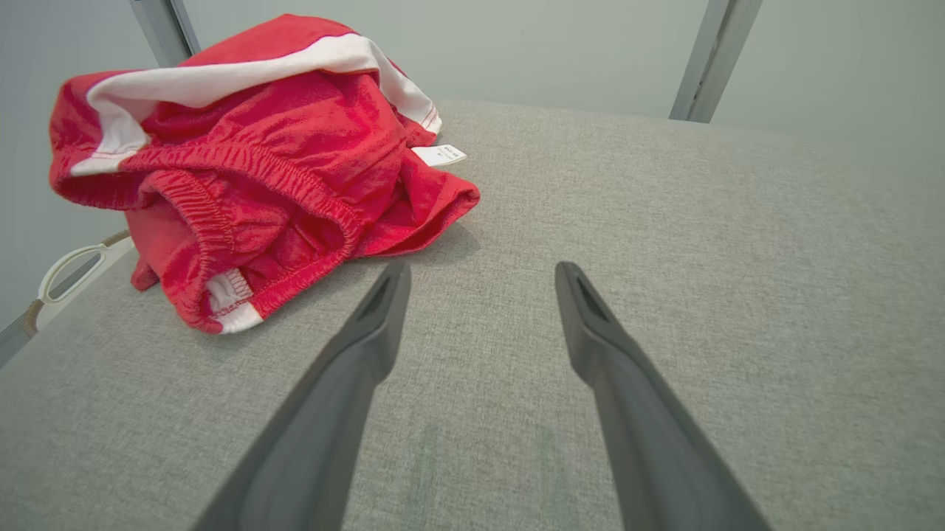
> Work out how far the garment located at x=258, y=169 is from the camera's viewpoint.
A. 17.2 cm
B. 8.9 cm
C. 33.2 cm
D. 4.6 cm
A.
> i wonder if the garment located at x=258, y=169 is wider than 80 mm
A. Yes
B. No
A.
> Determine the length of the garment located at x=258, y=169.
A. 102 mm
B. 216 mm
B.
